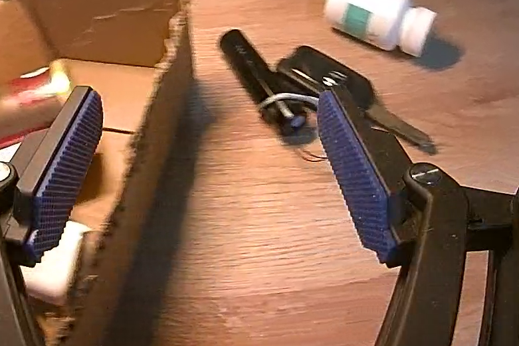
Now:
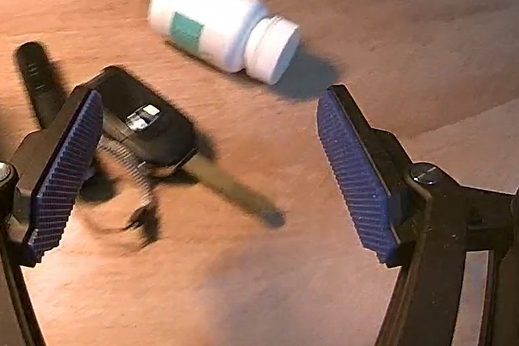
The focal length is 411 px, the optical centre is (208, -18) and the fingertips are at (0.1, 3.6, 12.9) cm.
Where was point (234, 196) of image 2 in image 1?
[404, 132]
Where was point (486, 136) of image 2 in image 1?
out of view
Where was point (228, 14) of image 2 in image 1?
[389, 4]
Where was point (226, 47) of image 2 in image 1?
[387, 29]
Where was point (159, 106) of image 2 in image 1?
[343, 71]
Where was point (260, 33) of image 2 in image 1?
[412, 18]
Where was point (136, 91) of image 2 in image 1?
[324, 62]
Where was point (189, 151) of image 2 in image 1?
[370, 102]
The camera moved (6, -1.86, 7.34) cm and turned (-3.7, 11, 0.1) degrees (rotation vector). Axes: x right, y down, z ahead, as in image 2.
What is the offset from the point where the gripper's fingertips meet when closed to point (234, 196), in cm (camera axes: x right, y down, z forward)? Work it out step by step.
Same point in image 1: (404, 132)
Lens distortion: large, but it mostly cancels out here
Without the rotation = (404, 132) rotated by (3.7, -11, -0.1) degrees = (312, 93)
Parallax in y = 93 - 196 = -103 px
Pixels from centre = 93 - (-18) = 111 px
Depth = (focal length * move down - pixels from centre * move ahead) / parallax = (411 * (-1.86) - 111 * 7.34) / (-103) = (-764.46 - 814.74) / (-103) = -1579.2 / (-103) = 15.3 cm
Right of the camera: about 1.1 cm
Down from the camera: about 8.9 cm
From the fingertips = (right, down, depth) - fingertips = (1.1, 8.9, 15.3) - (0.1, 3.6, 12.9) = (1.0, 5.3, 2.4) cm
Would the fingertips close on that exact spot? no
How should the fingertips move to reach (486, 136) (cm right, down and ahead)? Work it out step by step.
Same point in image 1: out of view, so can't triangulate
Depth by eye: about 18.1 cm
Right of the camera: about 15.8 cm
Down from the camera: about 8.7 cm
From the fingertips = (right, down, depth) - fingertips = (15.8, 8.7, 18.1) - (0.1, 3.6, 12.9) = (15.7, 5.1, 5.2) cm
Would the fingertips close on that exact spot? no
